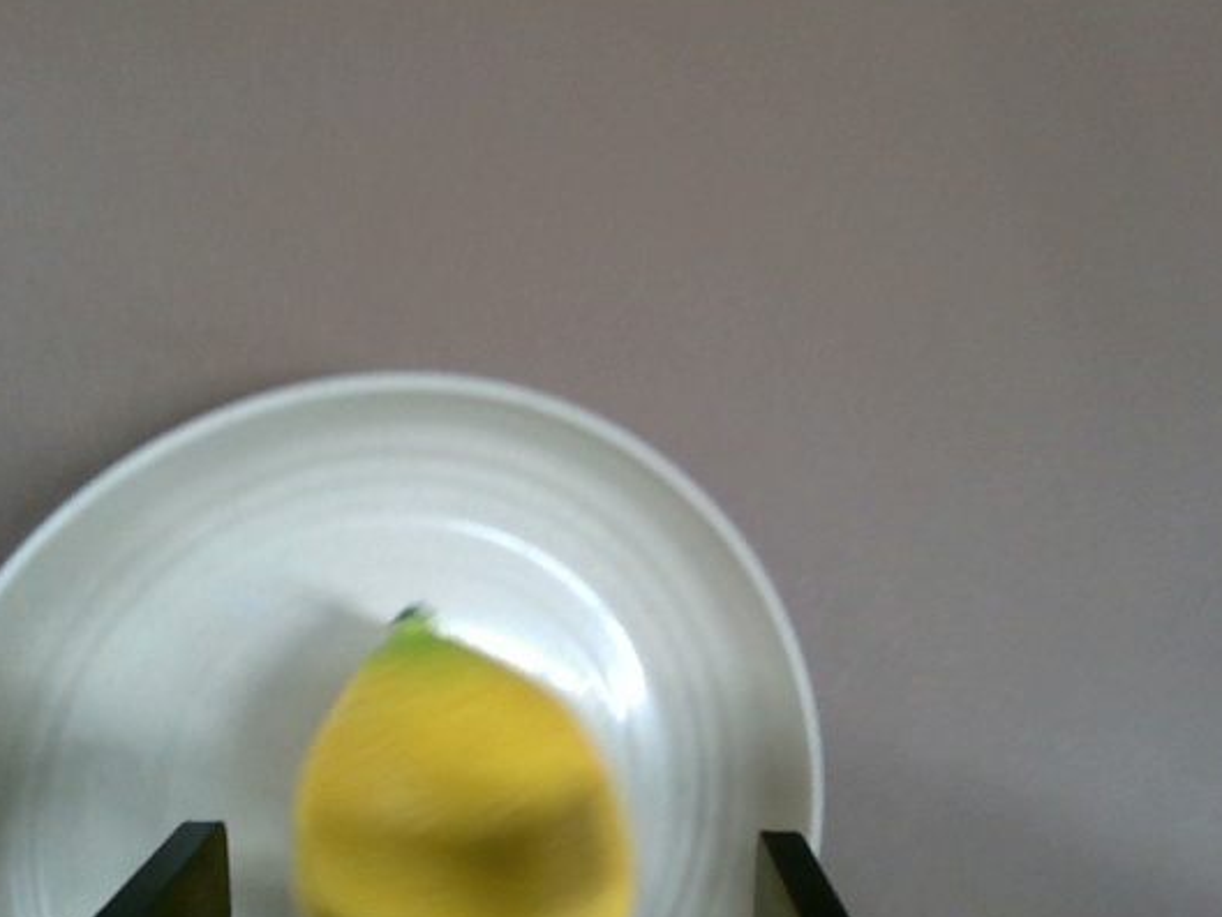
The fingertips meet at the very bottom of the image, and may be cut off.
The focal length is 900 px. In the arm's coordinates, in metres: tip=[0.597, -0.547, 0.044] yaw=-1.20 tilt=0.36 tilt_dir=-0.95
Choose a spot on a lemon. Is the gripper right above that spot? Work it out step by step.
Lemon: pixel (467, 858)
Going straight down, the gripper lands at: (475, 850)
Offset right in the image ≈ -0.002 m
Offset up in the image ≈ -0.002 m
Image right, in the arm's axes = (cos(yaw), sin(yaw)) = (cos(-1.20), sin(-1.20)) = (0.362, -0.932)
Image up, in the arm's axes = (-sin(yaw), cos(yaw)) = (0.932, 0.362)
Move = offset right × image right + offset up × image up = -0.002 × (0.362, -0.932) + (-0.002) × (0.932, 0.362) = (-0.003, 0.001) m
Target = tip + move = (0.597, -0.547) + (-0.003, 0.001) = (0.594, -0.546) m
Distance to move = √((-0.003)² + 0.001²) = 0.003 m
Lined up (within 0.02 m)? 0.003 < 0.02, so yes
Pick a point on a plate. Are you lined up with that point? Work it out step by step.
Plate: pixel (107, 640)
Going straight down, the gripper lands at: (475, 850)
Offset right in the image ≈ -0.069 m
Offset up in the image ≈ 0.042 m
Image right, in the arm's axes = (cos(yaw), sin(yaw)) = (cos(-1.20), sin(-1.20)) = (0.362, -0.932)
Image up, in the arm's axes = (-sin(yaw), cos(yaw)) = (0.932, 0.362)
Move = offset right × image right + offset up × image up = -0.069 × (0.362, -0.932) + 0.042 × (0.932, 0.362) = (0.014, 0.080) m
Target = tip + move = (0.597, -0.547) + (0.014, 0.080) = (0.611, -0.467) m
Distance to move = √(0.014² + 0.080²) = 0.081 m
Lined up (within 0.02 m)? 0.081 ≥ 0.02, so no
